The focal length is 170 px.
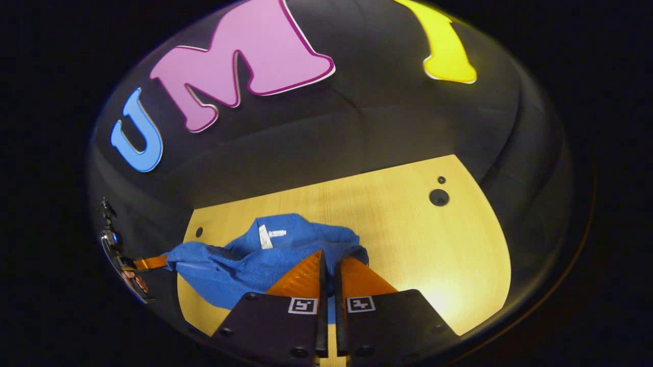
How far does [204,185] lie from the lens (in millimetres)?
445

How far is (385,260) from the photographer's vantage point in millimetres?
291

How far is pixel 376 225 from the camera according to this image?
1.169 feet

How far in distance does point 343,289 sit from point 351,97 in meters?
0.316

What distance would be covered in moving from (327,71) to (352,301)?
31.4 cm

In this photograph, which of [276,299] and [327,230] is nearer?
[276,299]

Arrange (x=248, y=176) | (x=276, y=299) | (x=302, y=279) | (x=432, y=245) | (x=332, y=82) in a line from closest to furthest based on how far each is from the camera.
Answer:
(x=276, y=299) < (x=302, y=279) < (x=332, y=82) < (x=432, y=245) < (x=248, y=176)

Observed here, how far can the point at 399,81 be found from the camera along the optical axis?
0.221 m

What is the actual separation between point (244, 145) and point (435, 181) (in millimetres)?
503

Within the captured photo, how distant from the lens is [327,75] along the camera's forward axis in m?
0.211

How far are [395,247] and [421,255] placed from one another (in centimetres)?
6.4

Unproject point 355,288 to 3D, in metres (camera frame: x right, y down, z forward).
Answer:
(0.017, 0.068, 0.080)

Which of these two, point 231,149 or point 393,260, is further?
point 231,149

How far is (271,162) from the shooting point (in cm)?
39.7

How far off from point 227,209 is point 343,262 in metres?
0.574

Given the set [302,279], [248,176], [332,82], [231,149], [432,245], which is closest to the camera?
[302,279]

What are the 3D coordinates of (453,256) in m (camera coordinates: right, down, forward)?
(0.268, 0.165, 0.241)

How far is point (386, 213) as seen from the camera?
0.368 m

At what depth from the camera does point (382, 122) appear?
313 mm

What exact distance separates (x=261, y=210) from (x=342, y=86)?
446mm

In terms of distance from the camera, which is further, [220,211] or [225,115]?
[220,211]

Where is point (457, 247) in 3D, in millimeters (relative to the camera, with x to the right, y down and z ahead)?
(284, 149, 249)

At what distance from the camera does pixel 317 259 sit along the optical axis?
120 mm
